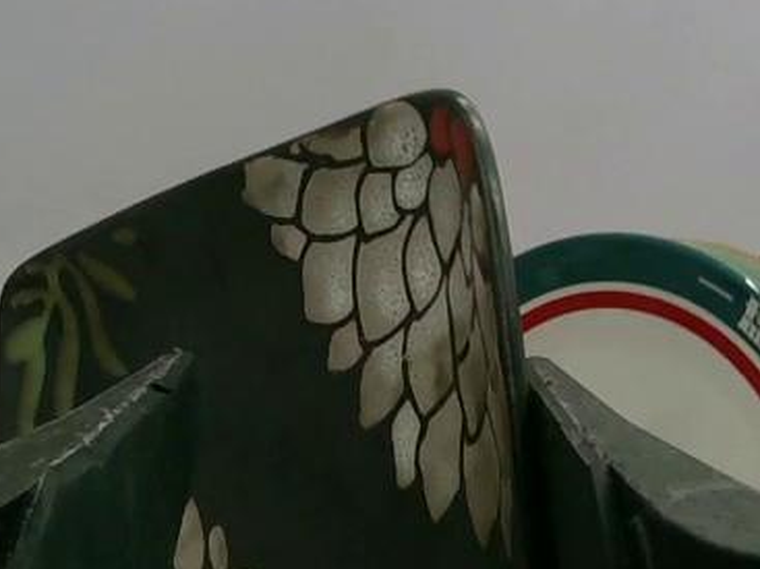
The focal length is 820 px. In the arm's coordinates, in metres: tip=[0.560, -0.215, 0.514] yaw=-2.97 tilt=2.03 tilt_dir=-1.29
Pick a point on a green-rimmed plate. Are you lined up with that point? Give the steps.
Green-rimmed plate: pixel (661, 327)
Spot straight below the gripper: (352, 374)
Offset right in the picture: about 0.106 m
Offset up in the picture: about 0.113 m
Picture right, in the arm's axes = (cos(yaw), sin(yaw)) = (cos(-2.97), sin(-2.97)) = (-0.985, -0.171)
Picture up, in the arm's axes = (-sin(yaw), cos(yaw)) = (0.171, -0.985)
Move = offset right * picture right + offset up * picture up = 0.106 * (-0.985, -0.171) + 0.113 * (0.171, -0.985) = (-0.085, -0.129) m
New position = tip + move = (0.560, -0.215) + (-0.085, -0.129) = (0.475, -0.344) m
Length of the move = sqrt((-0.085)^2 + (-0.129)^2) = 0.154 m
Lined up (within 0.02 m)? 0.154 >= 0.02, so no
